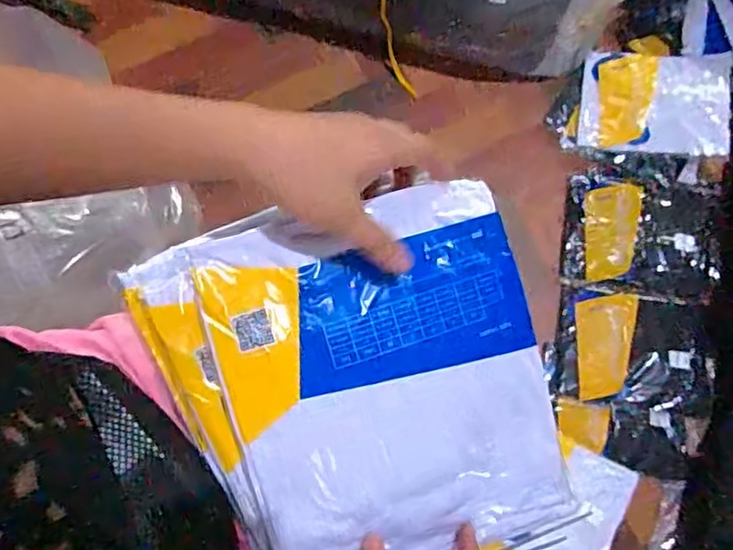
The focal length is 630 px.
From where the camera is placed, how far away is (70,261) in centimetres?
75.9

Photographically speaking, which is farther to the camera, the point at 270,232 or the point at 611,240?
the point at 611,240

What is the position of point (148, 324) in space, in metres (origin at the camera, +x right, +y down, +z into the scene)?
(-0.142, 0.033, 0.411)

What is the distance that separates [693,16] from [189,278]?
43.41 inches

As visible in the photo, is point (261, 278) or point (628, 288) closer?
point (261, 278)

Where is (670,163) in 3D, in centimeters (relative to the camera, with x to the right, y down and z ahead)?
(54.0, -19.8, 110.1)

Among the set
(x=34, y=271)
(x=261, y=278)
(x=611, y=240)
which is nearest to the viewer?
(x=261, y=278)

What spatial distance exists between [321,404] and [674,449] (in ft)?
2.839

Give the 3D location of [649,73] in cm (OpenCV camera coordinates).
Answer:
(51.1, -36.3, 111.7)

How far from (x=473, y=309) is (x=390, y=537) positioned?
0.168m

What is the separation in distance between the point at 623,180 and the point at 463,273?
0.819m

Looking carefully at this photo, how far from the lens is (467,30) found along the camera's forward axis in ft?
3.374

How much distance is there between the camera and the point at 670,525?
1035 millimetres

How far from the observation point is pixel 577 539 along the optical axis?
1.006 m

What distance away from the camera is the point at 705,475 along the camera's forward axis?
1036 millimetres

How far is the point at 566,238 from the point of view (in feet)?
3.643

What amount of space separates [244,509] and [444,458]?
13.9 cm

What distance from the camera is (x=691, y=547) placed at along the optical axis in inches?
40.20

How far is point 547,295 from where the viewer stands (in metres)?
1.074

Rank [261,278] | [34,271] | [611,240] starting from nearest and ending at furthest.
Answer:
1. [261,278]
2. [34,271]
3. [611,240]

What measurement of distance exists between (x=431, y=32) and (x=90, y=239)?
0.632 meters

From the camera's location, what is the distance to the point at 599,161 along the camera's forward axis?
1.136 meters
